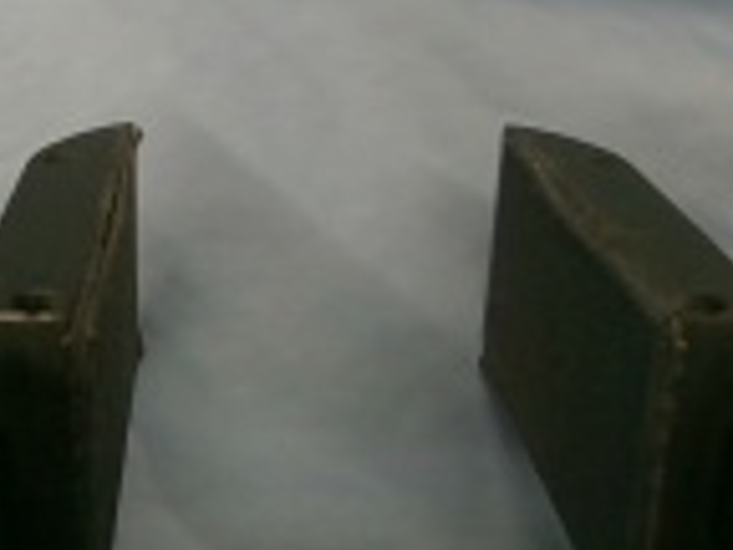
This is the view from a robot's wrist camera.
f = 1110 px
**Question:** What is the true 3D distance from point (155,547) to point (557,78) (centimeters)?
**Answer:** Approximately 6.2 cm

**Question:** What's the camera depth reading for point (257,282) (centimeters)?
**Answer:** Approximately 11.9 cm

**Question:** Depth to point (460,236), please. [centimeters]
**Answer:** Approximately 10.7 cm

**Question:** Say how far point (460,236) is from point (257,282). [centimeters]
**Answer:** Approximately 2.4 cm

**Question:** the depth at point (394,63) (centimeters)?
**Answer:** Approximately 11.7 cm

